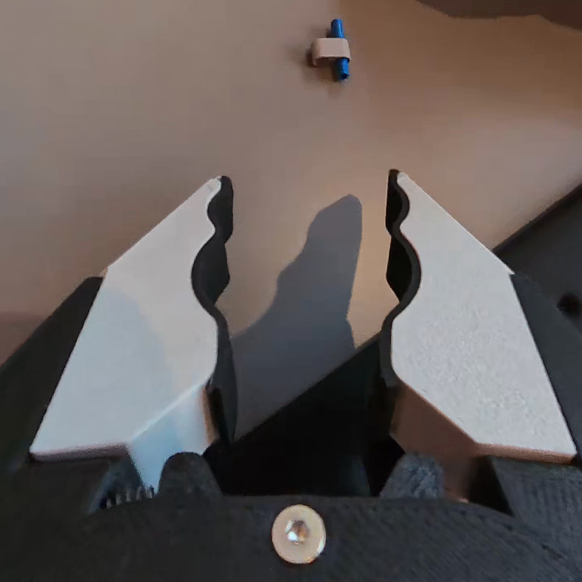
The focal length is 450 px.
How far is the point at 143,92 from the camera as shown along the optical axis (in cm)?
16.0

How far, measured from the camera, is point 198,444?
0.257 ft

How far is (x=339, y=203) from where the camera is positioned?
16.9 centimetres

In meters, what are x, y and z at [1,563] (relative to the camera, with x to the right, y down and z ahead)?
(-0.033, 0.030, 0.059)

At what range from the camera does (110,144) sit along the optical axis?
159 millimetres

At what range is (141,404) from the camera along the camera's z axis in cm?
7.3

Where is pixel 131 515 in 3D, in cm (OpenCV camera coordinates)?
(-1.8, 2.5, 5.8)

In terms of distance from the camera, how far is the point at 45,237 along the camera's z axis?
0.511 ft

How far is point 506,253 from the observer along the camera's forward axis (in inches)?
6.48

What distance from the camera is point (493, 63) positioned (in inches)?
7.02

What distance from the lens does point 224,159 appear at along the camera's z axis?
16.4 cm

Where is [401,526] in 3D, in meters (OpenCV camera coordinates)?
(0.013, 0.025, 0.055)
